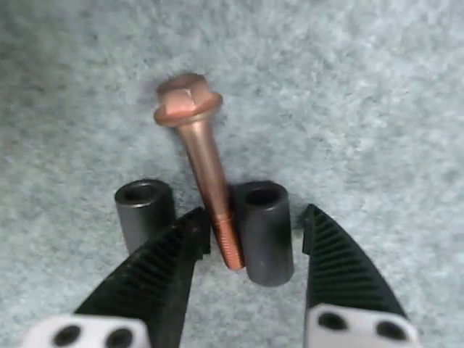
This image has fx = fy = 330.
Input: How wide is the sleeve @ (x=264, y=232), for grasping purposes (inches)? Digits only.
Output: 0.8
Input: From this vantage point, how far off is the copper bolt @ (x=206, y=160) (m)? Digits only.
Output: 0.108
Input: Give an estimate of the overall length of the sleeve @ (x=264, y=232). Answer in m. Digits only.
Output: 0.040
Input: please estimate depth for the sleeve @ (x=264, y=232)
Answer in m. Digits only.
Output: 0.112
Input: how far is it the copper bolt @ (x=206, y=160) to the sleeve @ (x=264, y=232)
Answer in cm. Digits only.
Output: 3.1
